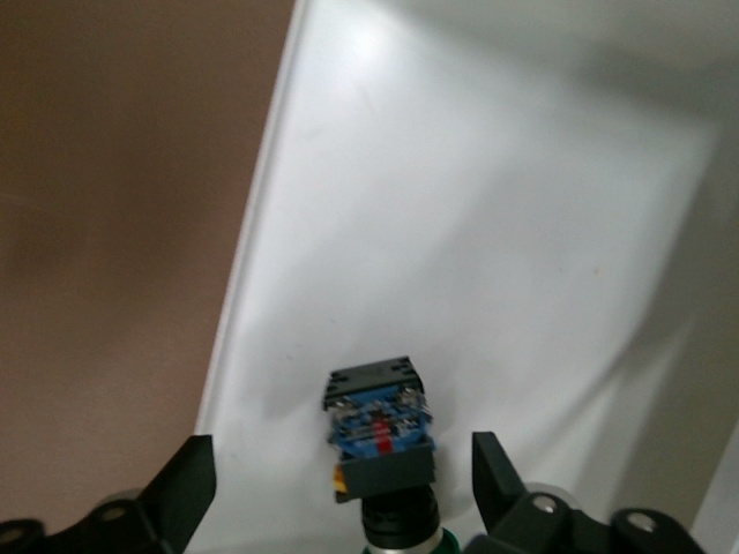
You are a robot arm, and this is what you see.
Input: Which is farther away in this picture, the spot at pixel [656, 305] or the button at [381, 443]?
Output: spot at pixel [656, 305]
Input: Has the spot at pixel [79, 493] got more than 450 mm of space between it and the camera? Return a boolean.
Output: false
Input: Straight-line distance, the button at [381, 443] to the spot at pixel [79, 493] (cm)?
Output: 15.1
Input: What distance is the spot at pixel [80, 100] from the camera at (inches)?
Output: 6.9
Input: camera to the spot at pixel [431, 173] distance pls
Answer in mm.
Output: 173
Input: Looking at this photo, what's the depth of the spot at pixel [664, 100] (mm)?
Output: 169
